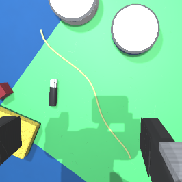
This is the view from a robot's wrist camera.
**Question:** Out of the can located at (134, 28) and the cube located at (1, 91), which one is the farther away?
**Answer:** the cube

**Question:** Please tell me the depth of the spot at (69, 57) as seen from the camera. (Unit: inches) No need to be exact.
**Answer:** 14 inches

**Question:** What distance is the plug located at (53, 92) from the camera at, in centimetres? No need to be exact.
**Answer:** 36 centimetres

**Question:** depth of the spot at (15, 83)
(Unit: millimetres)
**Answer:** 382 millimetres

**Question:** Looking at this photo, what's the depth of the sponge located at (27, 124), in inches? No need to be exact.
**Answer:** 14 inches

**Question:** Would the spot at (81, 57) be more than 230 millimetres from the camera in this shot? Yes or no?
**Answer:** yes

